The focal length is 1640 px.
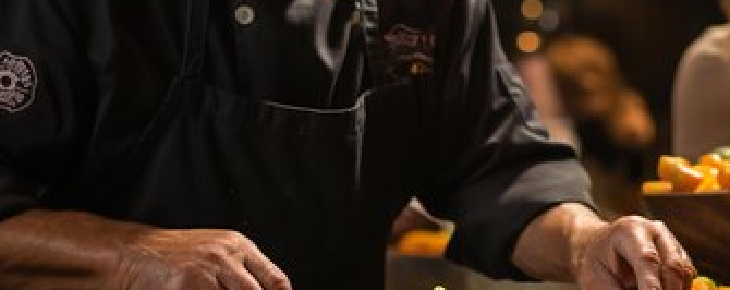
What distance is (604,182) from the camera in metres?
7.06

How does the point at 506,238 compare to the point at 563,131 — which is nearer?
the point at 506,238

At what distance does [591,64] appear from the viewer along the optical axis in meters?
7.82

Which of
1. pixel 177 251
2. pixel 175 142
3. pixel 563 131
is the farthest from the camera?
pixel 563 131

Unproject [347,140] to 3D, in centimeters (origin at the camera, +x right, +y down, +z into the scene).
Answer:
(-3, -1, 278)

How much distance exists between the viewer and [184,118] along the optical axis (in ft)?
8.76

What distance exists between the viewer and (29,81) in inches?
100

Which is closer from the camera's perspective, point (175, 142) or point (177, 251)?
point (177, 251)

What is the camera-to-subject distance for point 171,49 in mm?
2698

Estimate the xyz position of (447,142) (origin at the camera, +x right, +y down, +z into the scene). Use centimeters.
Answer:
(15, 0, 302)

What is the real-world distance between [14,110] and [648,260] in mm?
977

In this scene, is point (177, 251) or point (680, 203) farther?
point (680, 203)

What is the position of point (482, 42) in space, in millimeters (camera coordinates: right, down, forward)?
(219, -191, 3061)

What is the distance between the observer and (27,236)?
241cm

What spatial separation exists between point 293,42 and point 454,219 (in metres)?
0.51

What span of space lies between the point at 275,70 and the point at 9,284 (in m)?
0.57

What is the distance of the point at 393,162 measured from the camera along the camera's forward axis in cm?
292

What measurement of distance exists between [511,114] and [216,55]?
1.98 ft

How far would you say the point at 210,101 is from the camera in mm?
2673

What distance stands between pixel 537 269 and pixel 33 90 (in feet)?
2.91

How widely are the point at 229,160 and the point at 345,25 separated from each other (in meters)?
0.35

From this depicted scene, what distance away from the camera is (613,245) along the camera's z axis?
2.46m

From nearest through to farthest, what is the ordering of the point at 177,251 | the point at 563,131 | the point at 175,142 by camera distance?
the point at 177,251 → the point at 175,142 → the point at 563,131
